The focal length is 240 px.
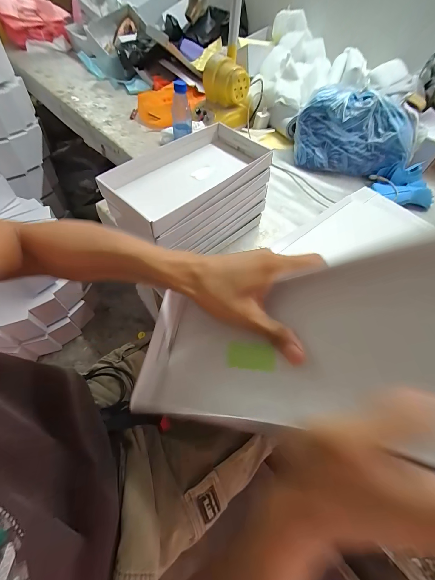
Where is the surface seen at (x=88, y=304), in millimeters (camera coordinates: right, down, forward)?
(-630, 69, 1163)

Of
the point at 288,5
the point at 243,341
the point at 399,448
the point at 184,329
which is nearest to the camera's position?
the point at 399,448

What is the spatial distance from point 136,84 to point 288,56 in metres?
0.686

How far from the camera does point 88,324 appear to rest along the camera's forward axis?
1.180 m

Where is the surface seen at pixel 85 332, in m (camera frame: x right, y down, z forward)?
(-0.636, 0.206, 1.149)

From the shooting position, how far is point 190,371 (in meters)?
0.256

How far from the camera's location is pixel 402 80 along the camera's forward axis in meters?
0.839

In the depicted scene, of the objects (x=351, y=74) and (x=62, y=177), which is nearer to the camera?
(x=351, y=74)

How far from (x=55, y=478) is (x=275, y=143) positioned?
996 millimetres

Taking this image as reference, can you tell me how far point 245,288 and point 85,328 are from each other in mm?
1181

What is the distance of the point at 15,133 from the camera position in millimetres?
1058

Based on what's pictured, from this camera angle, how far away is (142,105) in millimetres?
989

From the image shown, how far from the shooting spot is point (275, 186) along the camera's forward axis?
69.9cm

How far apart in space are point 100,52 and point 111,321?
134.6cm

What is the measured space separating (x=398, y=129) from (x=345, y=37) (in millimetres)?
891

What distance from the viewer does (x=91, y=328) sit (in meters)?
1.171

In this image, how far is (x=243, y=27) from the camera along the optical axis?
3.478 ft

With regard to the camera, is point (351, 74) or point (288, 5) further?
point (288, 5)

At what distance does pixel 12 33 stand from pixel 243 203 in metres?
2.003

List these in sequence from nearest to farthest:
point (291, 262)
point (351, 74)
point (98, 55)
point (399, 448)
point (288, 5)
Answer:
point (399, 448) → point (291, 262) → point (351, 74) → point (288, 5) → point (98, 55)

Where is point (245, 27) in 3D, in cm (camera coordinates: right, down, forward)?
(12.3, -116.4, 105.7)

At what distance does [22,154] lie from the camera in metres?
1.098

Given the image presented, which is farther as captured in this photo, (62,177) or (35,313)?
(62,177)
